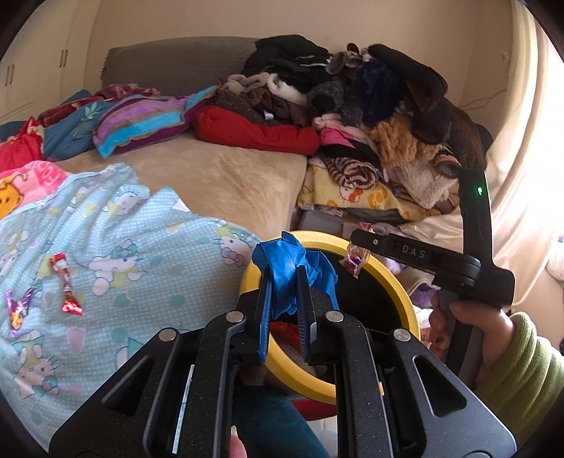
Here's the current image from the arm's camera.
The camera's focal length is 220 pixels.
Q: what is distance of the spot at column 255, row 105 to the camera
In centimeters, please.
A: About 78.9 centimeters
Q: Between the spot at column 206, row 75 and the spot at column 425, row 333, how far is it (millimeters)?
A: About 1750 millimeters
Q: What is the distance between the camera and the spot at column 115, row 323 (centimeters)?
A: About 17.8 centimeters
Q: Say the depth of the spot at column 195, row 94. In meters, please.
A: About 0.786 meters
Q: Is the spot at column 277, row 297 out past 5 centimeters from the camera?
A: Yep
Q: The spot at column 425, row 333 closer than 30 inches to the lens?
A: Yep
